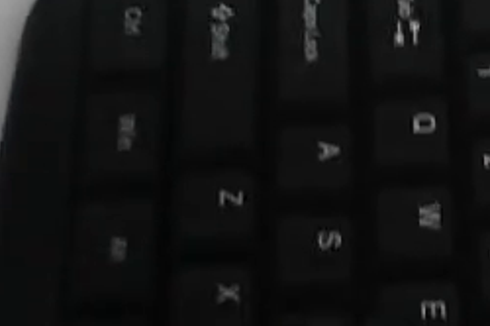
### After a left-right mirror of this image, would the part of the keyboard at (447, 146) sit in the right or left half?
left

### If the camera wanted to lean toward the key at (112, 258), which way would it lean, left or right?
left

